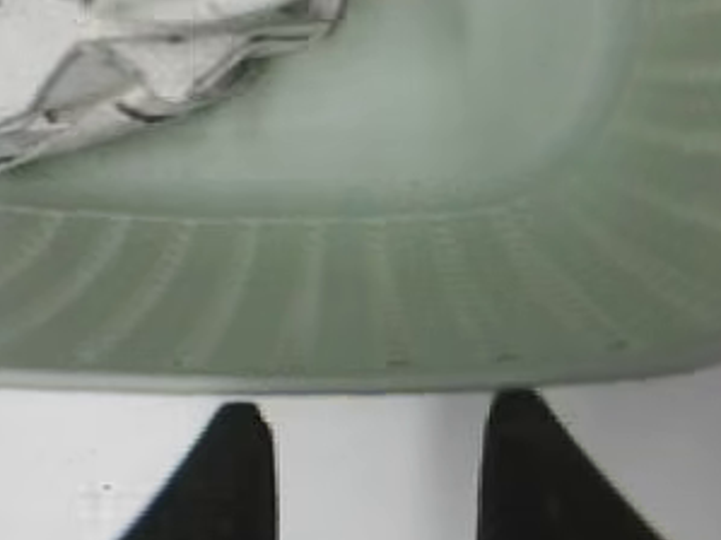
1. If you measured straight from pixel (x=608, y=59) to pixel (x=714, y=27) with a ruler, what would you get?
1.8 cm
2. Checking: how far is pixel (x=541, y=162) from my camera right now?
20.4 cm
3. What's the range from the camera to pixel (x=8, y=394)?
20.8 cm
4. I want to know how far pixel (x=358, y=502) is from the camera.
21.0 cm
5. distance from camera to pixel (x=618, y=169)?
20.3 cm
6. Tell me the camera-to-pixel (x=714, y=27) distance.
19.9 cm
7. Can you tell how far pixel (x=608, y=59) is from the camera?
20.2 cm
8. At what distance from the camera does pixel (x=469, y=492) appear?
21.0 cm
